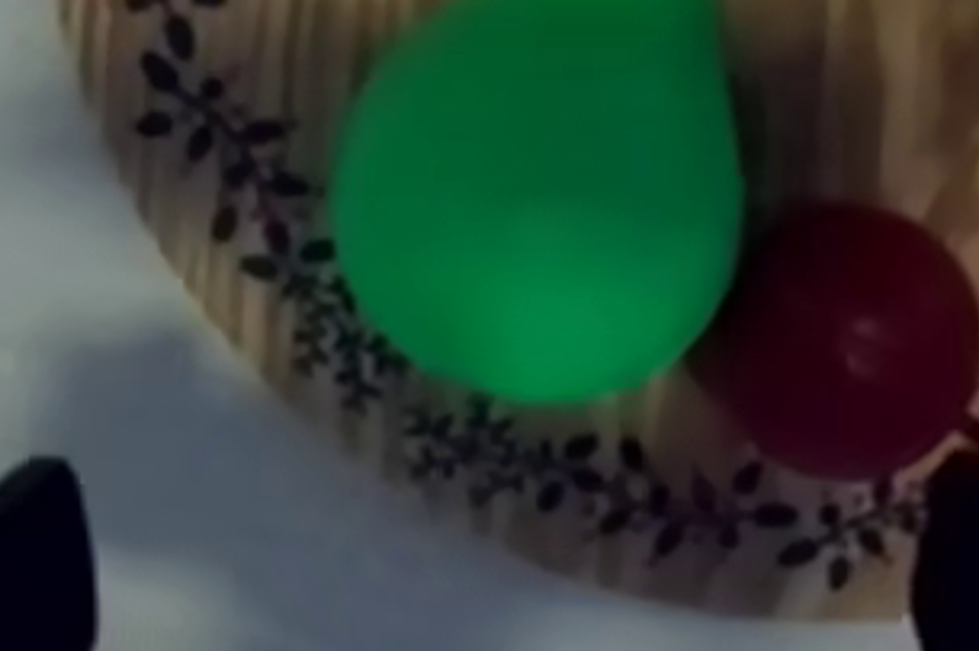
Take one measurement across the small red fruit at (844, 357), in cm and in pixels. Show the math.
True span ≈ 5.0 cm
Opposite edges: (784, 465), (919, 224)
Span in the image = sqrt((919 - 784)^2 + (465 - 224)^2) = 276 px
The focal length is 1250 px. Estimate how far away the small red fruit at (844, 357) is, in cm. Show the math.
Distance from the camera = focal length * true span / span in the image = 1250 * 5.0 / 276 = 22.6 cm
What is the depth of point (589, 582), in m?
0.263
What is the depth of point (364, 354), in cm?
25.2
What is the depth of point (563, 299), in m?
0.197
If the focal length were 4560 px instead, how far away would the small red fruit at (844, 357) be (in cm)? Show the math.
Distance from the camera = focal length * true span / span in the image = 4560 * 5.0 / 276 = 82.6 cm
